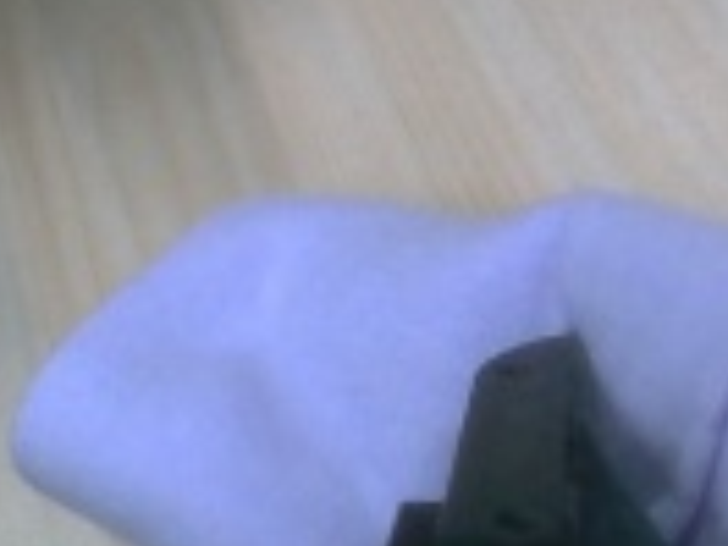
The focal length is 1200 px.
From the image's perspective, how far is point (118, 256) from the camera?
169 millimetres

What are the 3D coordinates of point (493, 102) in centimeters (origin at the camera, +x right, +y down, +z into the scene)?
(1.7, -2.1, 15.1)

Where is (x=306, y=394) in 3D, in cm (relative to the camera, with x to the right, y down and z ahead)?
(-0.4, 1.0, 9.9)

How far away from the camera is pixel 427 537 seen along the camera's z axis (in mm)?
77

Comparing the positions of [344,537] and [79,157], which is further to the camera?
[79,157]

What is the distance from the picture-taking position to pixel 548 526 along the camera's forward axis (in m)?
0.067

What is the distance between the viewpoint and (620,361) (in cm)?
8.5

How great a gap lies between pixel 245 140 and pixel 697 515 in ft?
0.337

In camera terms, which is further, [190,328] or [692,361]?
[190,328]

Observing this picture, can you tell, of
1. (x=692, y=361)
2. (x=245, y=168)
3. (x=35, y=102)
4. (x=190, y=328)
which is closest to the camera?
(x=692, y=361)

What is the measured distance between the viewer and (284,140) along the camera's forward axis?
16.4 centimetres

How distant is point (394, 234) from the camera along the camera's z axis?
0.104 meters

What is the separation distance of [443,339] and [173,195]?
8.1cm

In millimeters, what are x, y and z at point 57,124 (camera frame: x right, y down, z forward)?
(-42, -21, 183)

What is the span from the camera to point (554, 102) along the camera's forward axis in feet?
0.481

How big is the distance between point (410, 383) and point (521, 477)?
23mm

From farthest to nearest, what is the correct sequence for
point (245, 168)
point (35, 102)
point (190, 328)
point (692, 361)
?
point (35, 102) → point (245, 168) → point (190, 328) → point (692, 361)

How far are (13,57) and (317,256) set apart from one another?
0.342 ft

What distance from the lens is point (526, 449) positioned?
7.6 centimetres

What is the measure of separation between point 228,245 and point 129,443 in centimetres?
1.9

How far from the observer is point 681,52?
14.1 centimetres

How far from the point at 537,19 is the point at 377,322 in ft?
0.225

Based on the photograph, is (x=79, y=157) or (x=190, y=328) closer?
(x=190, y=328)
